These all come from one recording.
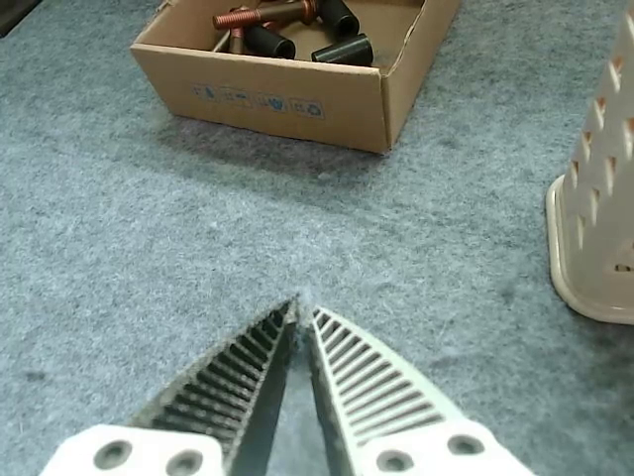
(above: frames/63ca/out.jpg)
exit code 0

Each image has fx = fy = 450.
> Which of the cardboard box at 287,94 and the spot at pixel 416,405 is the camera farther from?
The cardboard box at 287,94
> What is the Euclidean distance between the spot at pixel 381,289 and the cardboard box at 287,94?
109 mm
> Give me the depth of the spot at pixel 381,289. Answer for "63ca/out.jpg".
196 mm
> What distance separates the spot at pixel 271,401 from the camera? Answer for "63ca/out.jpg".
105 mm
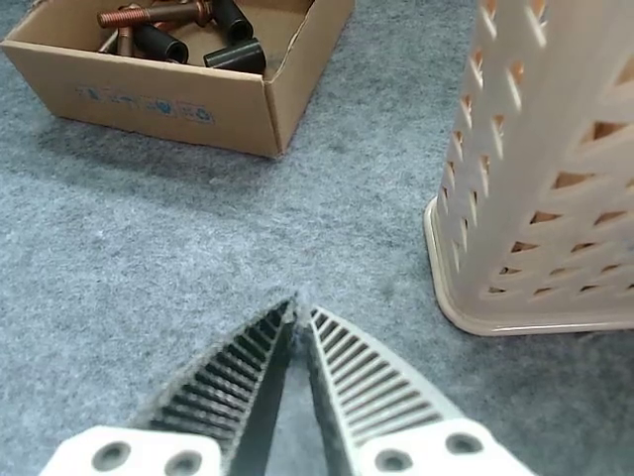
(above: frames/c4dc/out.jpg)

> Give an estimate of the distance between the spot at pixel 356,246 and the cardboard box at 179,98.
113 mm
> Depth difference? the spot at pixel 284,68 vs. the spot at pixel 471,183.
65 mm
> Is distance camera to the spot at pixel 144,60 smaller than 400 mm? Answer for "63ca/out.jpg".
Yes
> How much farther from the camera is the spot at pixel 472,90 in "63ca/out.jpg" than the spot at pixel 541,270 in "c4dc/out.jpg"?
109 mm
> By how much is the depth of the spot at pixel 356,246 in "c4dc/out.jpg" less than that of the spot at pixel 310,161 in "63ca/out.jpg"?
37 mm
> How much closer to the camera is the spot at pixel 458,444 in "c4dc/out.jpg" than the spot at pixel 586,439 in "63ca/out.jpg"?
74 mm
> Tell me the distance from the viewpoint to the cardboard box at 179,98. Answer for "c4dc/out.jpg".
221 mm
